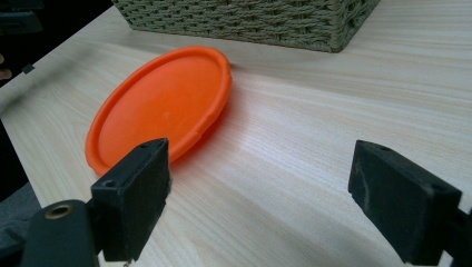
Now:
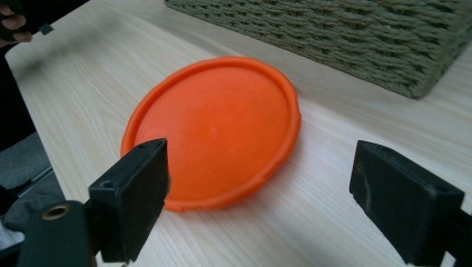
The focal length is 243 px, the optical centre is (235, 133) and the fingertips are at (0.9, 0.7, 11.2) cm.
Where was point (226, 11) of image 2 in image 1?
[177, 18]
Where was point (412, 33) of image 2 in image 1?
out of view
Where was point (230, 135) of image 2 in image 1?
[181, 113]
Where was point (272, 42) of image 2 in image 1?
[218, 36]
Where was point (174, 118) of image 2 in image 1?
[133, 112]
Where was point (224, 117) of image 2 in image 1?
[175, 100]
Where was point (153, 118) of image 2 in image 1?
[115, 116]
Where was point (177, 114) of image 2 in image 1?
[136, 107]
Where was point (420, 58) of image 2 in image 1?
[323, 12]
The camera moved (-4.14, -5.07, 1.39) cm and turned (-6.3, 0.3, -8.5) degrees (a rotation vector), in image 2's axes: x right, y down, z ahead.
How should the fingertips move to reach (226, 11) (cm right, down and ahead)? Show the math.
Match in image 1: (177, 18)
Lens distortion: small
Corrected for the turn = (177, 18) rotated by (6.3, -0.3, 8.5) degrees = (193, -25)
Shift in y = -25 − 11 = -36 px
Pixels from centre = -25 − 133 = -158 px
Depth = (focal length × move down − pixels from centre × move ahead) ÷ shift = (243 × (-5.07) − (-158) × 1.39) ÷ (-36) = (-1232.01 − (-219.62)) ÷ (-36) = -1012.39 ÷ (-36) = 28.1 cm
Right of the camera = (x − centre x) × depth ÷ focal length = (226 − 235) × 28.1 ÷ 243 = -1.0 cm
Down from the camera = (y − centre y) × depth ÷ focal length = (11 − 133) × 28.1 ÷ 243 = -14.1 cm
Offset = (right, down, depth) − fingertips = (-1.0, -14.1, 28.1) − (0.9, 0.7, 11.2) = (-1.9, -14.8, 16.9) cm
If I closed now, would that point be between the fingertips? no
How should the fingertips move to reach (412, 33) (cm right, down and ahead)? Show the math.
Match in image 1: out of view, so can't triangulate
Estimated depth ≈ 15.2 cm
Right of the camera = (x − centre x) × depth ÷ focal length = (412 − 235) × 15.2 ÷ 243 = 11.1 cm
Down from the camera = (y − centre y) × depth ÷ focal length = (33 − 133) × 15.2 ÷ 243 = -6.3 cm
Offset = (right, down, depth) − fingertips = (11.1, -6.3, 15.2) − (0.9, 0.7, 11.2) = (10.2, -7.0, 4.0) cm
If I closed now, would that point be between the fingertips? no
